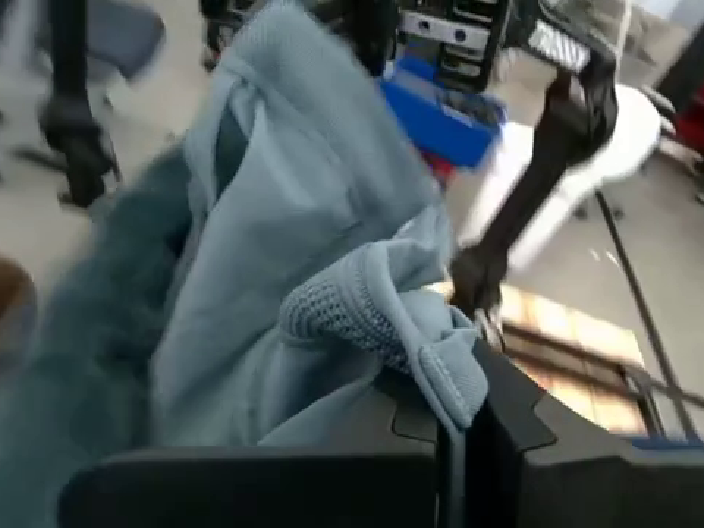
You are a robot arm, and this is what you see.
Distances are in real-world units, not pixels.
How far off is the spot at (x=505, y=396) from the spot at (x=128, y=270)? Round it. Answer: Going straight from the spot at (x=128, y=270) to the spot at (x=505, y=396) covers 13 cm.
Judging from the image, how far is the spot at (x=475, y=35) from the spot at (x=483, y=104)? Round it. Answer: Going straight from the spot at (x=475, y=35) to the spot at (x=483, y=104) covers 198 cm.
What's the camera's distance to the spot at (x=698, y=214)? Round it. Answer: The distance from the camera to the spot at (x=698, y=214) is 333 cm.
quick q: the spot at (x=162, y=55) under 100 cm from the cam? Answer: No
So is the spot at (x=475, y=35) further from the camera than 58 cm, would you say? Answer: No
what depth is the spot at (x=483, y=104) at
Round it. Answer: Measured from the camera, the spot at (x=483, y=104) is 208 cm away.
